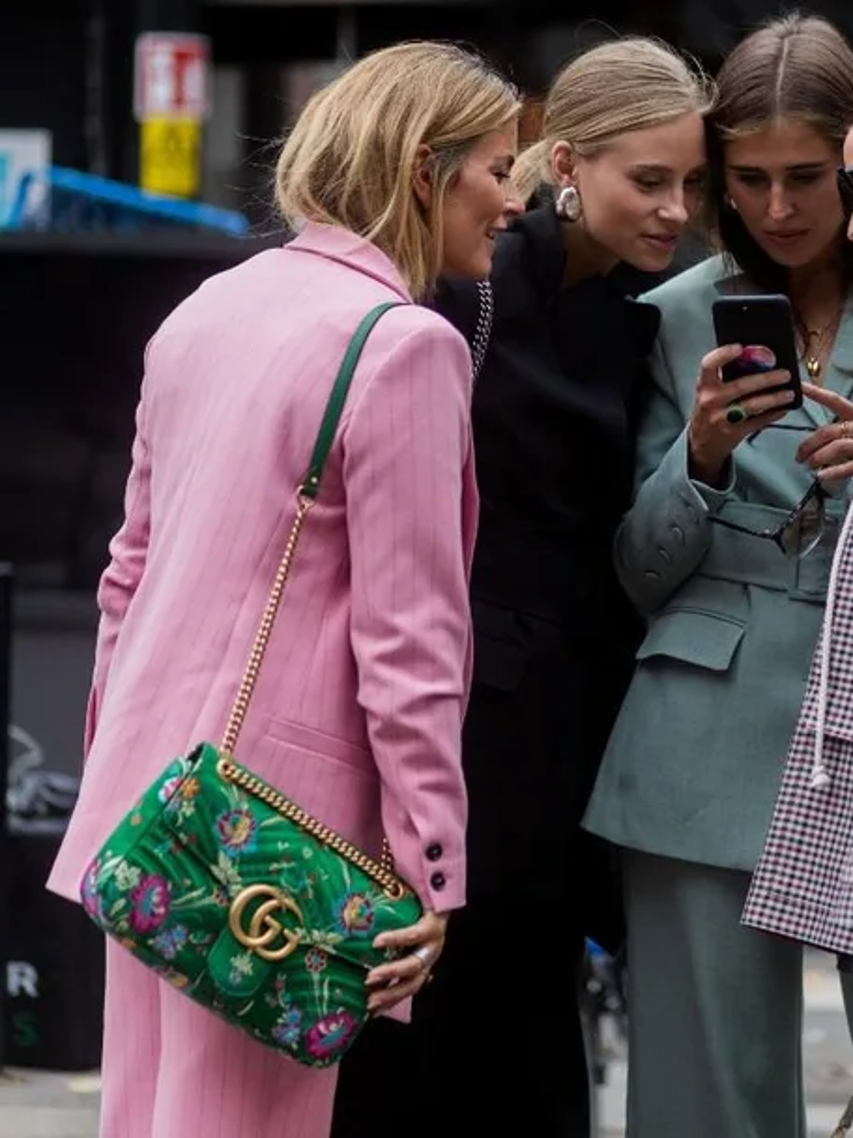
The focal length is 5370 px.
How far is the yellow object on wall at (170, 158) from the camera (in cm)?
1809.4
